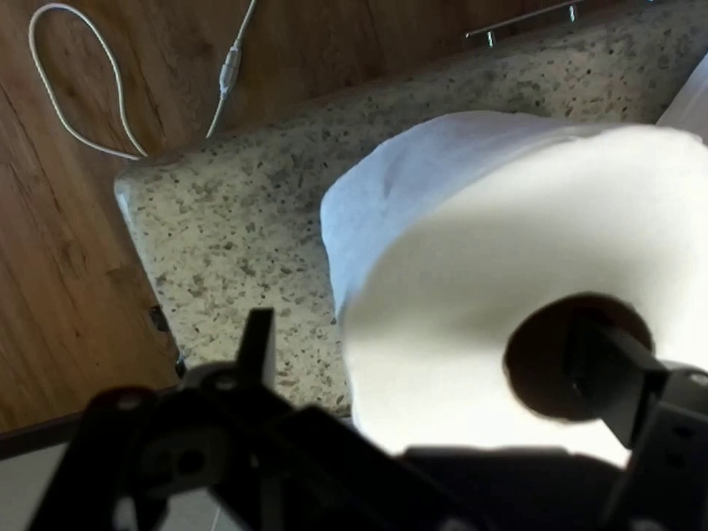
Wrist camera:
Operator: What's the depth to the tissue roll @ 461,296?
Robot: 15.1 centimeters
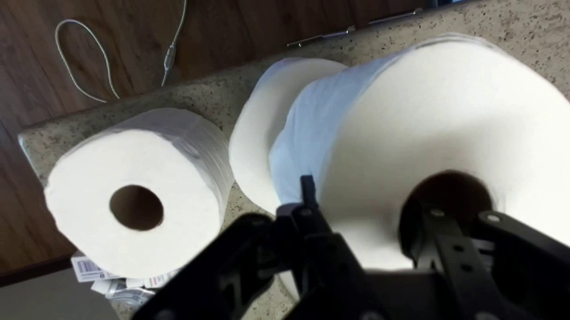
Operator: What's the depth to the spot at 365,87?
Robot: 12.7 centimeters
